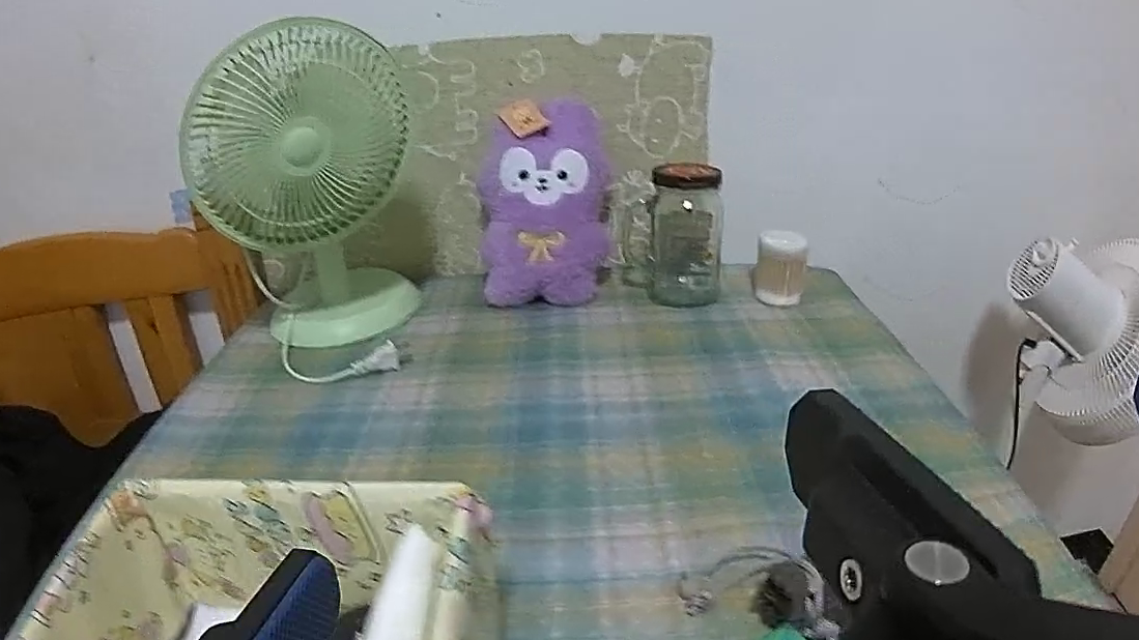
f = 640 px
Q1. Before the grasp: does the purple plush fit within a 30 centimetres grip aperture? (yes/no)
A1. Yes

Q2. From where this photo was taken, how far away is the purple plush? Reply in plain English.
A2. About 63.2 centimetres from the camera.

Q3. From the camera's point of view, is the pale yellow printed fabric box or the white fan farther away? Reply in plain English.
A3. The white fan is more distant.

